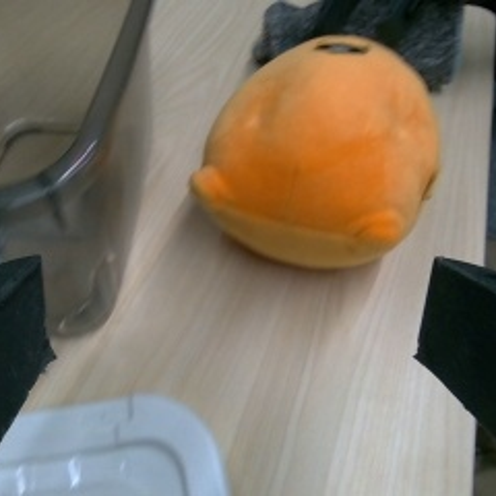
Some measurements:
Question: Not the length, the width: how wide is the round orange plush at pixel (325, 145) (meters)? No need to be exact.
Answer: 0.11 meters

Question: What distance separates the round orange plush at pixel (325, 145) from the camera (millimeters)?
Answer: 209 millimeters

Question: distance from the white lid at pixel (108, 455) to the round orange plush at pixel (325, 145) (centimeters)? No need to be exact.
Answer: 18 centimeters

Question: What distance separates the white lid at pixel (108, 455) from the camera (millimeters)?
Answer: 206 millimeters

